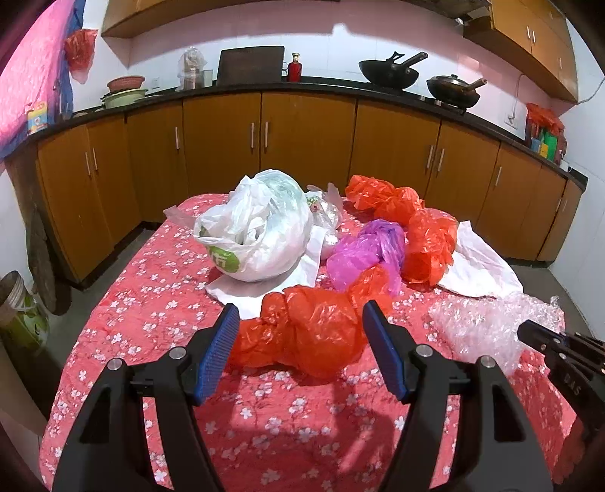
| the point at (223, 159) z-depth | 93.8 centimetres |
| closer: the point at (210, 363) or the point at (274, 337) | The point at (210, 363) |
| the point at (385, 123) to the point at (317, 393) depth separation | 66.2 centimetres |
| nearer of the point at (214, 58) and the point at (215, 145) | The point at (215, 145) |
